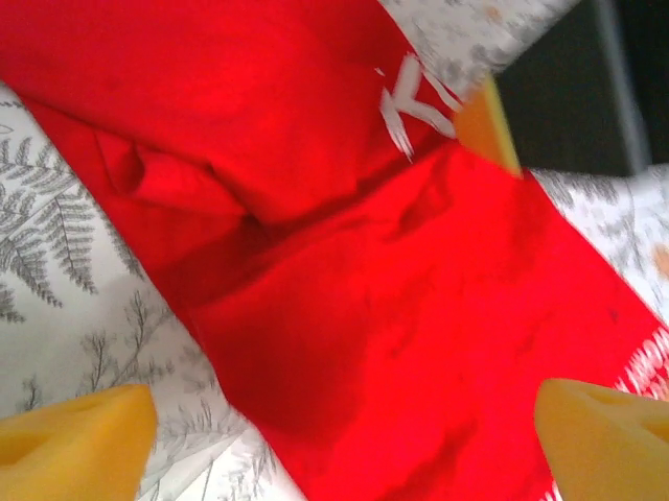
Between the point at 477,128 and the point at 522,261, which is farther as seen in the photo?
the point at 522,261

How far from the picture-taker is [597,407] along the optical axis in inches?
2.93

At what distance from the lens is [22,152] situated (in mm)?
172

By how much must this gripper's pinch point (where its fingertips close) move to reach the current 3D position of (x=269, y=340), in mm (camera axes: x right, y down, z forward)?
(-28, 0, 60)

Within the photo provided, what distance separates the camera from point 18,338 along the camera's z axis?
14.8cm

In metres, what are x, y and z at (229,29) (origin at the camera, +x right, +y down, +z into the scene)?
(-0.055, -0.112, 0.203)

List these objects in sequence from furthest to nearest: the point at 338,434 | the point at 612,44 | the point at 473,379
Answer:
1. the point at 473,379
2. the point at 338,434
3. the point at 612,44

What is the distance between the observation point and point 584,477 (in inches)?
3.05

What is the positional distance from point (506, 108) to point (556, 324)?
11.0cm

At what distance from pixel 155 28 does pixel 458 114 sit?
0.149 meters

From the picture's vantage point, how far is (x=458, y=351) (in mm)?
174

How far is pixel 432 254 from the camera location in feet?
0.625

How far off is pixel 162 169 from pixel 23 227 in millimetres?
62

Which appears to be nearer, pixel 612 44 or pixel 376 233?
pixel 612 44

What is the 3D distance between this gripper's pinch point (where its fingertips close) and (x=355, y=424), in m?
0.061

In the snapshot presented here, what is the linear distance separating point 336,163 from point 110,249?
105 millimetres

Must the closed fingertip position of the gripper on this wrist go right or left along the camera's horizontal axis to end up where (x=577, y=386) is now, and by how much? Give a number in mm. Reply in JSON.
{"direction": "right", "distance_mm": 48}

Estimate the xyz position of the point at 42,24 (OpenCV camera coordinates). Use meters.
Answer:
(-0.133, -0.102, 0.181)

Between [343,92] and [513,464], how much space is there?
18.7 centimetres

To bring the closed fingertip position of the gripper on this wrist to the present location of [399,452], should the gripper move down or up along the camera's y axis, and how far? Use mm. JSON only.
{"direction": "down", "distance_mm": 40}

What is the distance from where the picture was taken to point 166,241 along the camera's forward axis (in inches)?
6.62

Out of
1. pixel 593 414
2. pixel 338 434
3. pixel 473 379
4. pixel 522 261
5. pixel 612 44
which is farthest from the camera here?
pixel 522 261

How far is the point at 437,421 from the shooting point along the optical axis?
0.158 metres

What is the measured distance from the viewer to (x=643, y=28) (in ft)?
0.351

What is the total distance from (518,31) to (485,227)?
18.3cm

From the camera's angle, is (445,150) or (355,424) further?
(445,150)

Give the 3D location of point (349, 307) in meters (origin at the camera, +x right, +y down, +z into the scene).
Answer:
(0.005, 0.023, 0.169)
